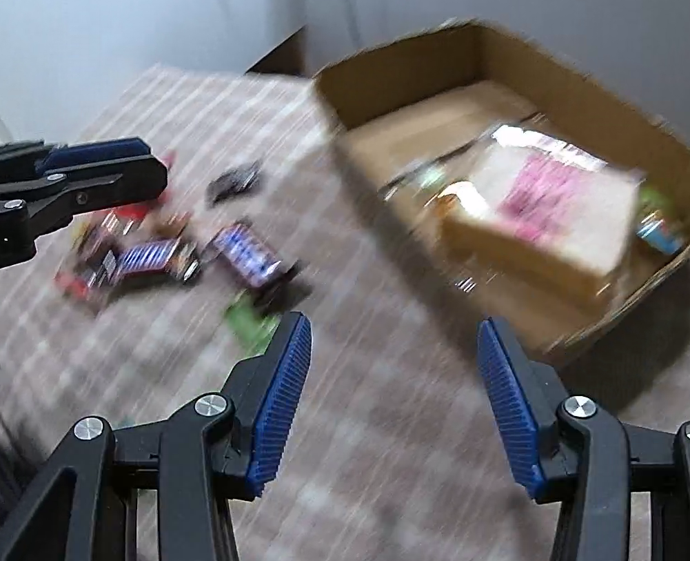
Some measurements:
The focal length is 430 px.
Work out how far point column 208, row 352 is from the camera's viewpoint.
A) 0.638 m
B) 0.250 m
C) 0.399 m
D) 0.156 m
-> B
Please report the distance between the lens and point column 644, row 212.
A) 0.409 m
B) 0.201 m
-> B
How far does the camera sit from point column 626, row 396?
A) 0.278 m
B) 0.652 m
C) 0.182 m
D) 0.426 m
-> C
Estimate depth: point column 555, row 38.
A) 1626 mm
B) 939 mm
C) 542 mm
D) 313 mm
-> C
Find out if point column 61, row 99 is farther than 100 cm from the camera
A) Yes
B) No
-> B
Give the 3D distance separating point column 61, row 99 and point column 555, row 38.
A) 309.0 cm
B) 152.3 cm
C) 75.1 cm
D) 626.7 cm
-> C
